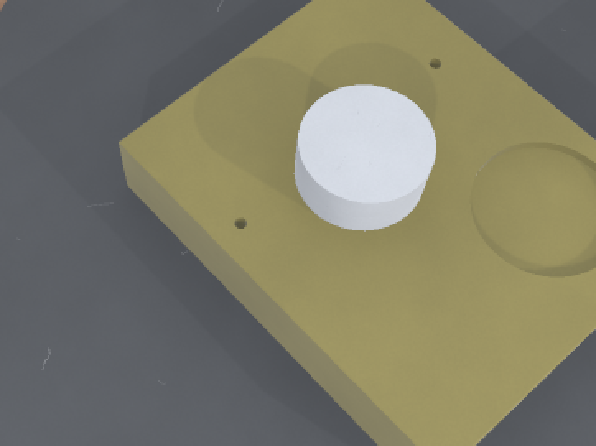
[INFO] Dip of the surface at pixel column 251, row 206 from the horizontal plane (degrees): 0
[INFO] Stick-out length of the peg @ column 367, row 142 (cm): 1.9
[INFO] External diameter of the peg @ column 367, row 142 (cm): 4.4
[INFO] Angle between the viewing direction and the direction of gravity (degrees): 27
